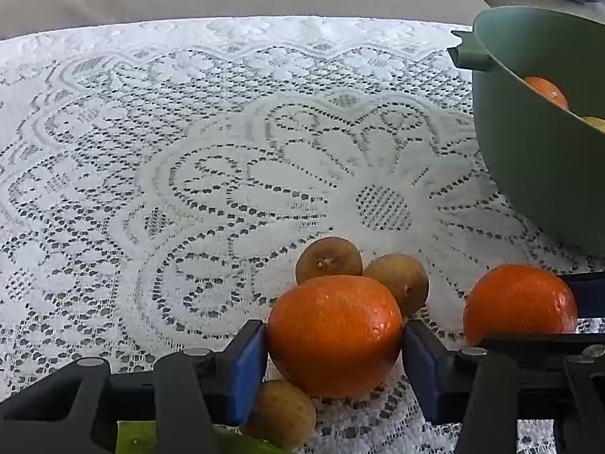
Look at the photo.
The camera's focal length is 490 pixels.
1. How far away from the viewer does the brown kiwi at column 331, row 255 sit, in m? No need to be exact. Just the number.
0.19
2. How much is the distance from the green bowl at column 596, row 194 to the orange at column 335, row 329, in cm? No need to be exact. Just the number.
13
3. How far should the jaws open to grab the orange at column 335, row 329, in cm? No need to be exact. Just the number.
4
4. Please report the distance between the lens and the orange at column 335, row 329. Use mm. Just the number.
136
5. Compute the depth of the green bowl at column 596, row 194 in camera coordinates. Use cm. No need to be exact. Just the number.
19
